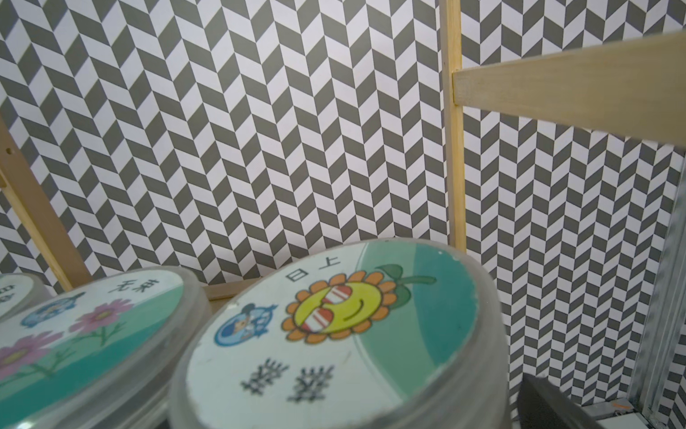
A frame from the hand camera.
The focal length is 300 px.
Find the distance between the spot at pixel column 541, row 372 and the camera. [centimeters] 54.9 centimeters
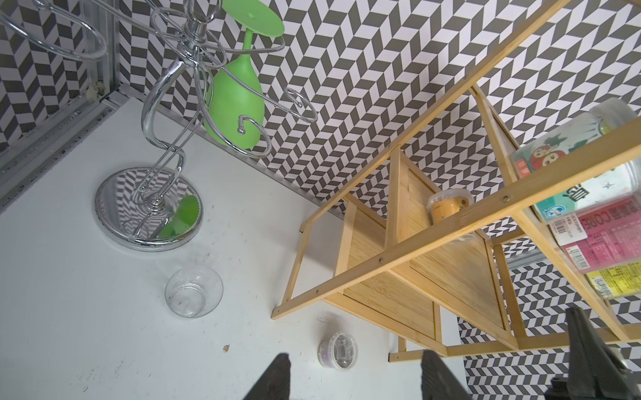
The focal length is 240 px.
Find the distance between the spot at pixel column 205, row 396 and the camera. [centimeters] 37.2 centimeters
